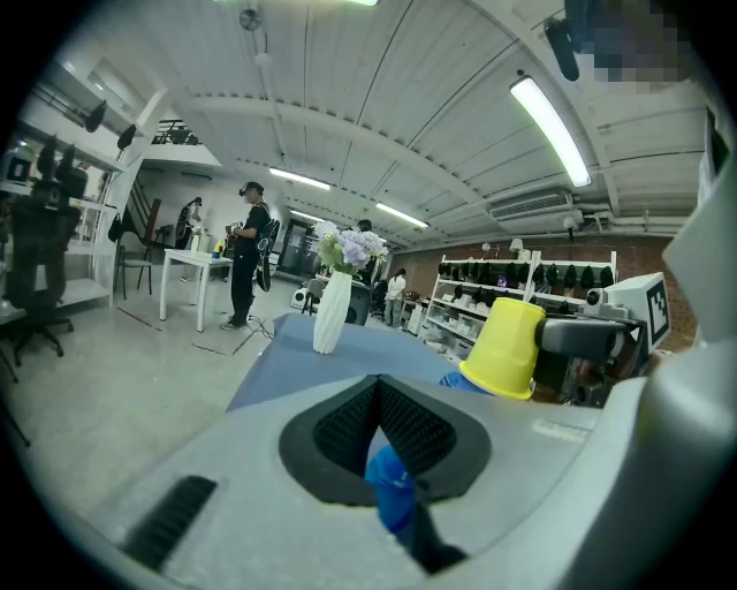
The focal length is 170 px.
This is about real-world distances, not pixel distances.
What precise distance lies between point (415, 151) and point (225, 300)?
3.779 meters

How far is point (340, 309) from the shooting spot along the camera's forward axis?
1.365 ft

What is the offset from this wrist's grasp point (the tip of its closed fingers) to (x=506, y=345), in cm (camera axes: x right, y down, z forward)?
(10.0, -0.8, 1.0)

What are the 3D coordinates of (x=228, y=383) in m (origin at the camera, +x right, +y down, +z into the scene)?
(-1.101, 0.703, 0.992)

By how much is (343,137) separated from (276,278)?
14.328ft

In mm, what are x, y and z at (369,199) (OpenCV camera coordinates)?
(-131, -2218, 3976)

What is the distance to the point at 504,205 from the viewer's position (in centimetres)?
220.7

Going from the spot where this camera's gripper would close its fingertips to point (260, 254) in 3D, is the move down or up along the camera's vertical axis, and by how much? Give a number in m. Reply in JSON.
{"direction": "up", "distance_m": 0.456}

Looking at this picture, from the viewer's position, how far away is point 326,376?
331mm

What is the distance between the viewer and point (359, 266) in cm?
43.0

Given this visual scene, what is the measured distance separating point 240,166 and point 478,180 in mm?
5126

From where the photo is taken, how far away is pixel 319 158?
105.46 inches

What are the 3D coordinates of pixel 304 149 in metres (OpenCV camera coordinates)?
(-1.227, -2.484, 2.437)

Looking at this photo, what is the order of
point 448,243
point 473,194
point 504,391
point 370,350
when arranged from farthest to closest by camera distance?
point 448,243 > point 473,194 > point 370,350 > point 504,391

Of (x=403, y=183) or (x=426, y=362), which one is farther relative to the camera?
(x=403, y=183)

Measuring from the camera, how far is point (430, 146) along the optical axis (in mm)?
1863

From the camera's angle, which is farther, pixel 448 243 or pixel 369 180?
pixel 448 243

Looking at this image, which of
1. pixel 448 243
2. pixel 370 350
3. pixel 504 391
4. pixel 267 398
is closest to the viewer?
pixel 504 391

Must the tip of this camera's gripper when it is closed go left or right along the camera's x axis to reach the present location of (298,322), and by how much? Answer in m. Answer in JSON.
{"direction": "left", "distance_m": 0.280}

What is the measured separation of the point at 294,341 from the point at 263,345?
67.16 inches

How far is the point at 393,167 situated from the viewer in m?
2.538

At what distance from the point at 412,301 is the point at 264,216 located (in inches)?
158.05

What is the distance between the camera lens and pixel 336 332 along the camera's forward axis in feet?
1.386

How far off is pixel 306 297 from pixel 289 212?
4197 millimetres

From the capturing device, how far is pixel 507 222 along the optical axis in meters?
2.399

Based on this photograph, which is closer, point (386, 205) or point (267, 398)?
point (267, 398)

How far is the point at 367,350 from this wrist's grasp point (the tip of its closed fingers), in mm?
442
